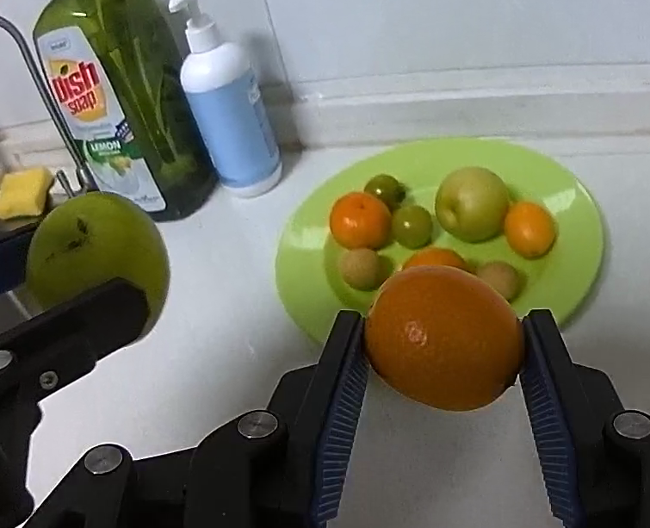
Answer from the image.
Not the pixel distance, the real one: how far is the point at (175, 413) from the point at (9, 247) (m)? ~0.192 meters.
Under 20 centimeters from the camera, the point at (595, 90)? Nope.
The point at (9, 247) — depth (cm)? ~15.9 centimeters.
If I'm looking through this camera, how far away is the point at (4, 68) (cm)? ~58.5 centimeters.
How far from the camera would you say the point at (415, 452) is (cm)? ~26.6 centimeters.
